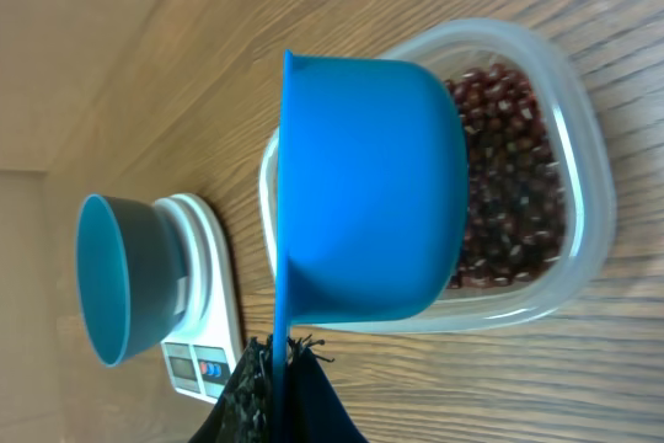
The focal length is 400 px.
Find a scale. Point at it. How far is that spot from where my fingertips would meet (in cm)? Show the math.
Where the fingertips would meet: at (288, 366), depth ≈ 9.5 cm
Scale: at (203, 345), depth ≈ 40.7 cm
Ahead = object depth - fingertip depth = 40.7 - 9.5 = 31.2 cm
Right of the fingertips ≈ -8.7 cm
Down from the fingertips ≈ 9.3 cm
Total distance = √(ahead² + right² + down²) = √(31.2² + (-8.7)² + 9.3²) = 33.7 cm
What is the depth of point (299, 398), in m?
0.067
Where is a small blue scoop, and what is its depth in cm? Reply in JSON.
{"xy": [373, 191], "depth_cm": 9.4}
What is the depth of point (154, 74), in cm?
51.9
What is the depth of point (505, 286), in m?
0.157
